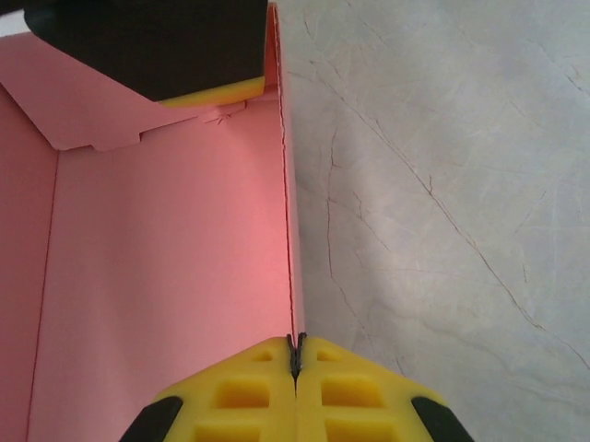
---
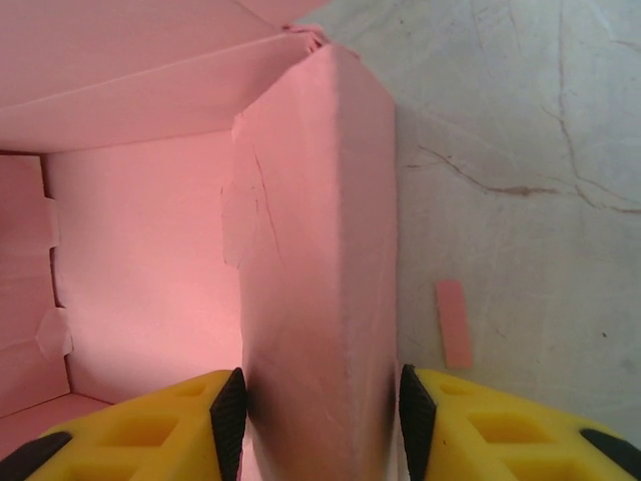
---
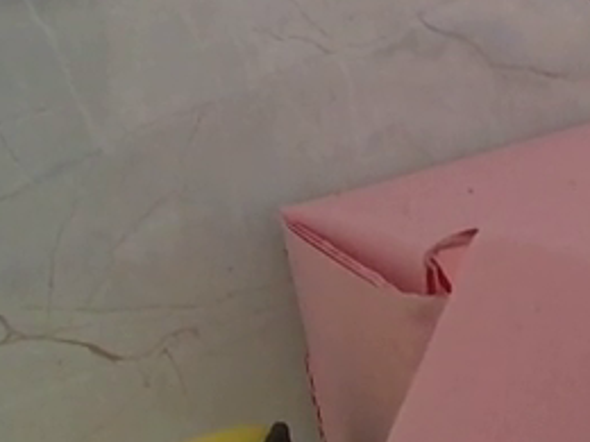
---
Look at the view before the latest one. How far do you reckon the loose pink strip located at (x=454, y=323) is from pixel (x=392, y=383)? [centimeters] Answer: The loose pink strip located at (x=454, y=323) and pixel (x=392, y=383) sit about 2.1 centimeters from each other.
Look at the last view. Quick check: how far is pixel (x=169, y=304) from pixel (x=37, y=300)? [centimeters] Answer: A string stretched from pixel (x=169, y=304) to pixel (x=37, y=300) would measure 1.4 centimeters.
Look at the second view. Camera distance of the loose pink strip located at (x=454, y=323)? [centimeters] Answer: Looking through the camera, the loose pink strip located at (x=454, y=323) is about 9.2 centimeters away.
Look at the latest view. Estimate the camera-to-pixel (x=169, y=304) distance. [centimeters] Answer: From where the picture was taken, pixel (x=169, y=304) is about 10.6 centimeters away.
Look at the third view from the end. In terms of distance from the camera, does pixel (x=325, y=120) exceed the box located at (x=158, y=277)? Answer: yes
